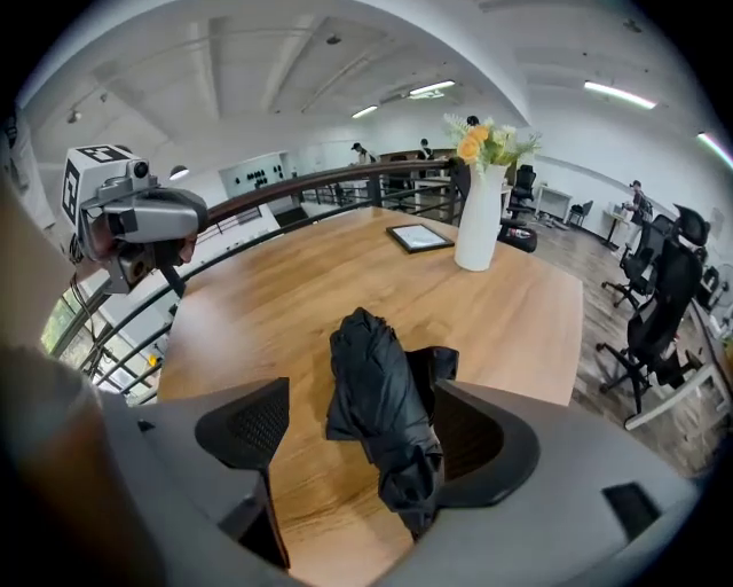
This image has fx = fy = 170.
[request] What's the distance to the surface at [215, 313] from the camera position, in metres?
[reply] 0.374 metres
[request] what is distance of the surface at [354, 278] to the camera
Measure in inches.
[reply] 16.2 inches
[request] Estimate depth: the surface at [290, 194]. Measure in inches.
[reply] 30.7 inches
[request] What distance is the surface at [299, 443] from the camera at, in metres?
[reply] 0.165 metres
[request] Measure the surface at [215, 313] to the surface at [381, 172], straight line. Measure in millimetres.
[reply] 1158 millimetres
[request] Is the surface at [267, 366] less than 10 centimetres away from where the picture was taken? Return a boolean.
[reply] false
